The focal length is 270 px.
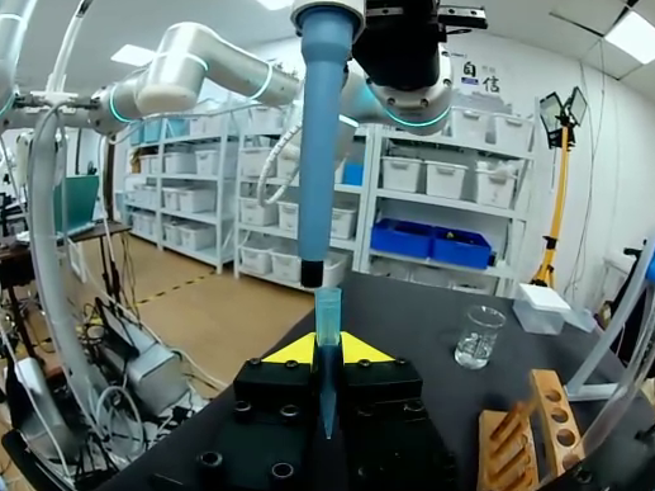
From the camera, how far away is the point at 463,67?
177.8cm

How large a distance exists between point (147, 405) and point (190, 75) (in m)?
1.071

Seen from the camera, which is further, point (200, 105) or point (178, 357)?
point (200, 105)

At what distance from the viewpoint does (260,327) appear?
1.726 metres

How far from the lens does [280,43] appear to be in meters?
2.385

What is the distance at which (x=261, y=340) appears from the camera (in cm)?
159.0

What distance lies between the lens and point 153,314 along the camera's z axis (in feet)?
5.349

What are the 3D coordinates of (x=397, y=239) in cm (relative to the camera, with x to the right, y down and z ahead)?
(46.8, -4.2, 175.8)

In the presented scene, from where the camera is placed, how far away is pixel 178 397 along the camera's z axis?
0.846 meters

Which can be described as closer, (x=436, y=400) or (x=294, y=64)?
(x=436, y=400)

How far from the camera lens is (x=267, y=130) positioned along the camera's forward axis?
2.085m

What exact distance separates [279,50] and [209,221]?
206.3cm

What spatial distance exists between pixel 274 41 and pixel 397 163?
2.209 metres

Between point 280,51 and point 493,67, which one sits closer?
point 493,67

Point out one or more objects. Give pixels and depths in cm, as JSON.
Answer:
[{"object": "small white box", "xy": [539, 307], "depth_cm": 40.2}]

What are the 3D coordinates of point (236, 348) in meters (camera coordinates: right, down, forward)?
(-0.551, 0.622, 1.469)

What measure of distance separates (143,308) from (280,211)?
137.3 cm

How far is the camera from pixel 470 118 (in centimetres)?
148.6
